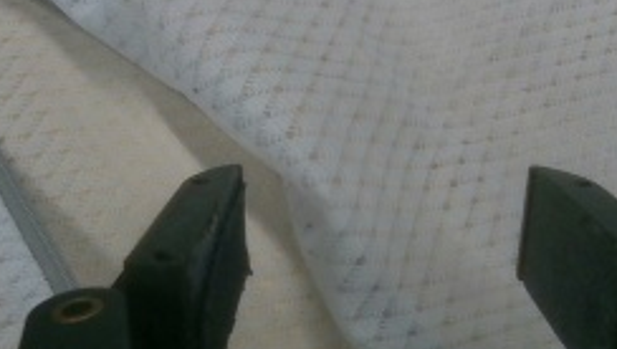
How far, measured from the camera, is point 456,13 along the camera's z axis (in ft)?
0.516

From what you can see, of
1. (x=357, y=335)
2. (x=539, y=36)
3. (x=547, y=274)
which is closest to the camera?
(x=547, y=274)

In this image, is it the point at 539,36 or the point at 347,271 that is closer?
the point at 347,271

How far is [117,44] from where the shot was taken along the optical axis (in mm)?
152

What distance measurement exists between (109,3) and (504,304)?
13.0cm

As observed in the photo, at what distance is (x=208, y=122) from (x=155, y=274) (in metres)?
0.081

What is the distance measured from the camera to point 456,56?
0.500 feet

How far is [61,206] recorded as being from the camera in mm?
139

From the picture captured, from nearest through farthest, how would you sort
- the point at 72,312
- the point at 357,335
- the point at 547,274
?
the point at 72,312 < the point at 547,274 < the point at 357,335

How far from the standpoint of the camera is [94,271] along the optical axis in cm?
13.3

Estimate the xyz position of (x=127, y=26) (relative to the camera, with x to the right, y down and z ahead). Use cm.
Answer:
(-4.9, -4.0, 15.1)

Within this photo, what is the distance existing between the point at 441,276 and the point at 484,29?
0.241 feet

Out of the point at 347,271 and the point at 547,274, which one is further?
the point at 347,271

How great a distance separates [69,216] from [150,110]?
3.4cm

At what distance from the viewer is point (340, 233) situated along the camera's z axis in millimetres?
134

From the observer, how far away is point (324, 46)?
14.8 cm

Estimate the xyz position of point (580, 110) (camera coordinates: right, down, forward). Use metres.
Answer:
(0.075, -0.018, 0.147)

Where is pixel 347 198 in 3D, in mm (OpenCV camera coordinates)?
(10, 6, 137)

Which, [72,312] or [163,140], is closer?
[72,312]

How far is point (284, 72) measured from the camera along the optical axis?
0.143 metres

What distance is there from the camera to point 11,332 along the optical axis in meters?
0.122

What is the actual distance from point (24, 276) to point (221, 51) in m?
0.072
